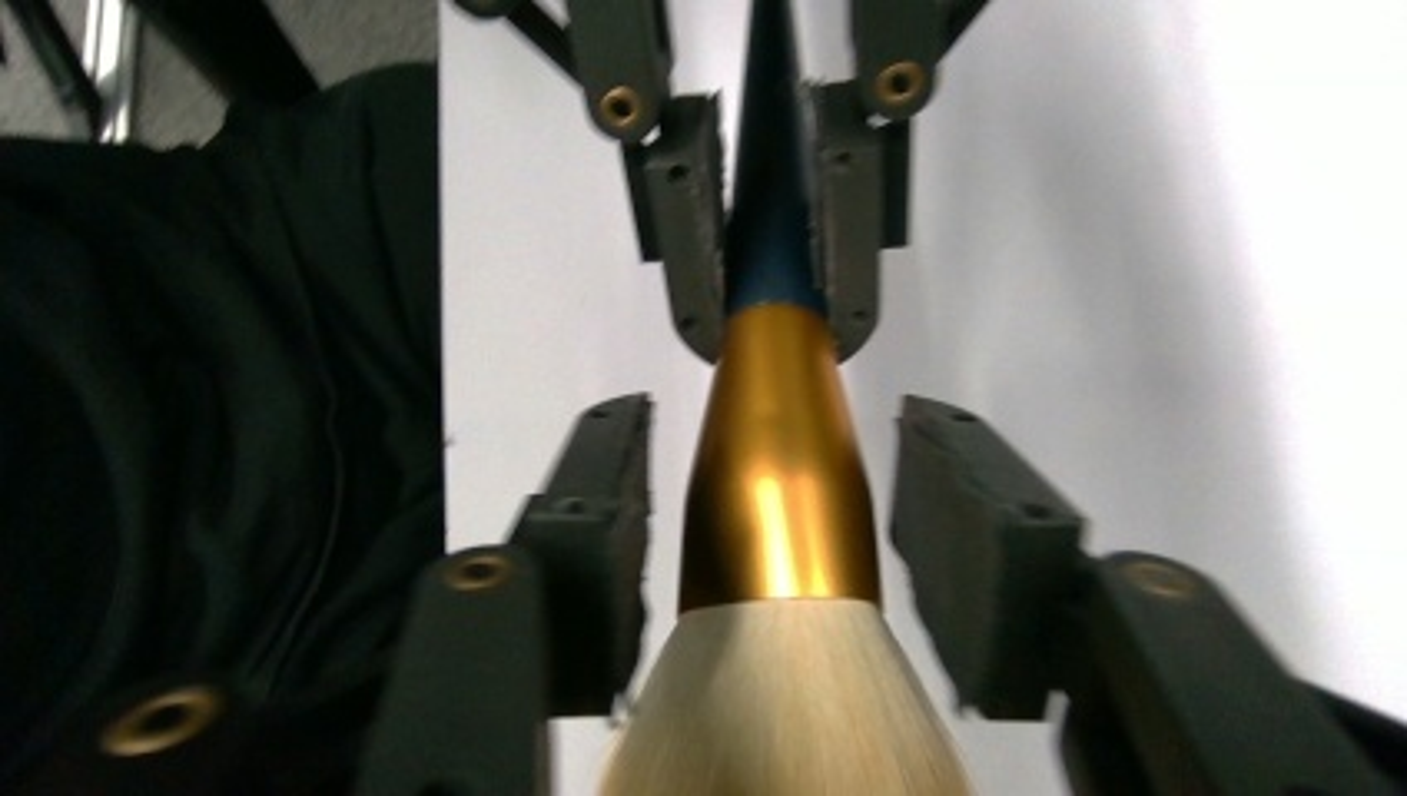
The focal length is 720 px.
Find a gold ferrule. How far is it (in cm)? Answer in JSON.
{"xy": [778, 515], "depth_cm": 7.7}
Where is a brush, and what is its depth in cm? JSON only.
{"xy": [784, 708], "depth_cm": 6.4}
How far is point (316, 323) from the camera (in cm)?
29.0
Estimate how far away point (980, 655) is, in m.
0.071
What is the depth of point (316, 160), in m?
0.314
